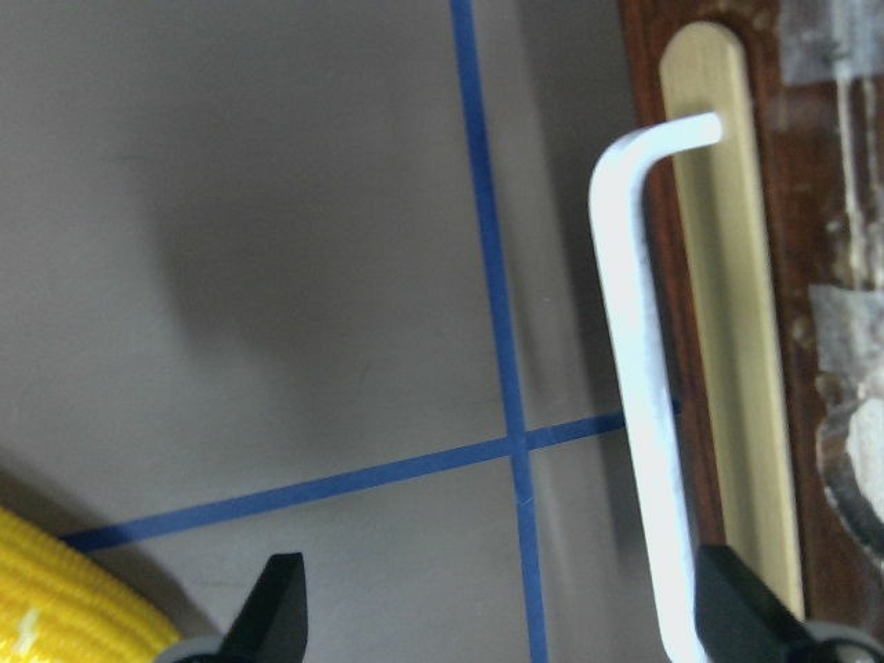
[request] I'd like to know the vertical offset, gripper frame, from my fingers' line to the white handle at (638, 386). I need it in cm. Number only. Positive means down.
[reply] -4.2
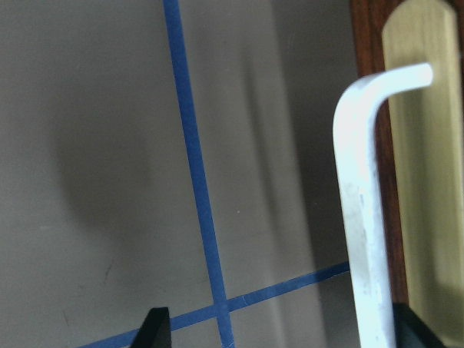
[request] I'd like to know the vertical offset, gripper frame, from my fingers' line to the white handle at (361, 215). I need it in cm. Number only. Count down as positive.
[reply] -5.1
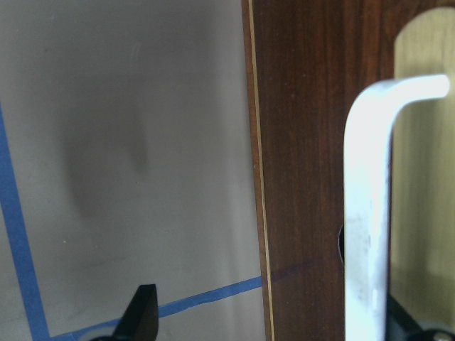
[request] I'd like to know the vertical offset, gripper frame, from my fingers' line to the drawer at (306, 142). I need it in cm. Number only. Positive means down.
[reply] -7.1
